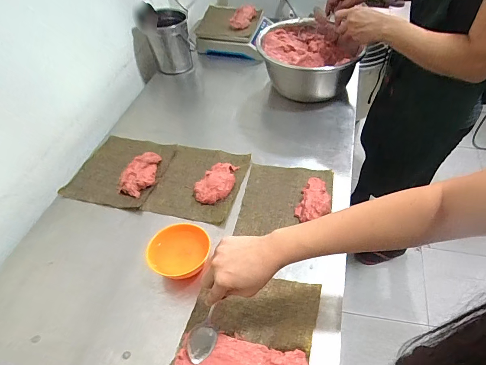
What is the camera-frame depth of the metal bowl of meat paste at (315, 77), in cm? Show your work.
Edge pixels: (256, 50), (364, 50)
Real size across the view ≈ 29.9 cm
Apparent size = 364 − 256 = 108 px
Focal length ≈ 320 px
Distance from the camera = focal length × real size / apparent size = 320 × 29.9 / 108 = 88.6 cm
